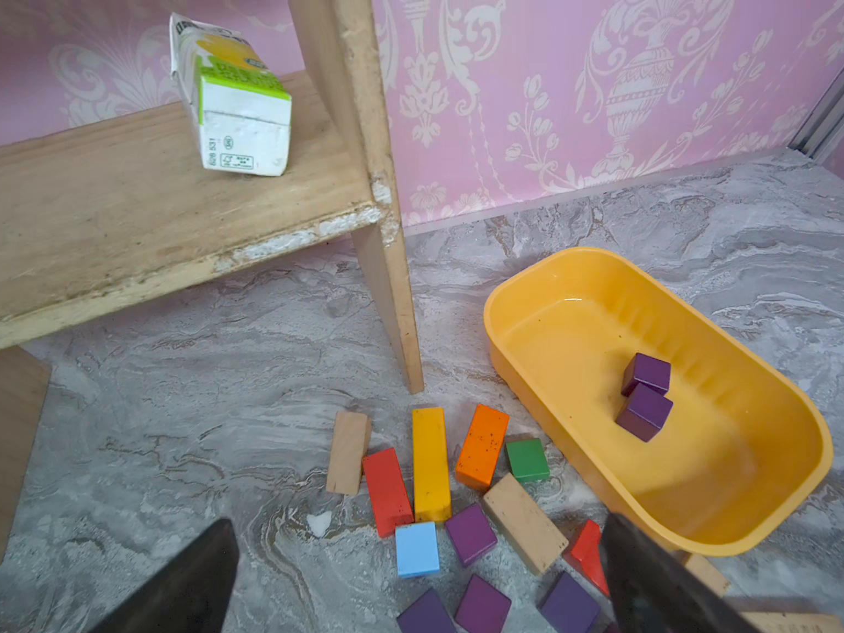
- Is the bin at pixel (741, 514) at a distance of less than 53 cm from the tips of the gripper fingers?
= Yes.
